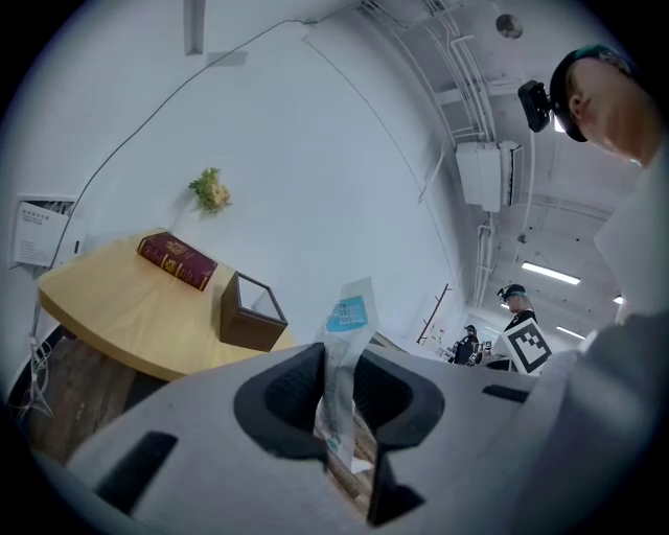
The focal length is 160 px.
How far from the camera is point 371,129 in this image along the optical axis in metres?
0.869

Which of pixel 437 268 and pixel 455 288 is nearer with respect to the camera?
pixel 437 268

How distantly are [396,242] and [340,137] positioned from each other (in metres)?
0.894

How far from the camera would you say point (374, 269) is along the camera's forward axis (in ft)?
3.925

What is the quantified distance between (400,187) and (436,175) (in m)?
0.796

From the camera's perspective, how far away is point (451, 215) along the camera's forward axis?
187.1cm

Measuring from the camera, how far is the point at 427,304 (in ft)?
6.589

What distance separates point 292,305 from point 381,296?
0.784 meters

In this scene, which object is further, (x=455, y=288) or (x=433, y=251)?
(x=455, y=288)

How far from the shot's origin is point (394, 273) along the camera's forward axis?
1.359 metres

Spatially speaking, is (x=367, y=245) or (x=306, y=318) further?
(x=367, y=245)

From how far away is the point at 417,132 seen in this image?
112.3cm

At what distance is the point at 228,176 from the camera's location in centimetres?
55.5

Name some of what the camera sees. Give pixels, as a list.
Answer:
- crumpled wrapper [346,312]

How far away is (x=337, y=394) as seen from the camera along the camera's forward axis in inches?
3.50

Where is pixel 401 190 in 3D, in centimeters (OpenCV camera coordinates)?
(54.8, -62.8, 116.5)

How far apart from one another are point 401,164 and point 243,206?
3.969 ft

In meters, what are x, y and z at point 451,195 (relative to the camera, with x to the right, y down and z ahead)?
(1.597, -0.982, 1.779)
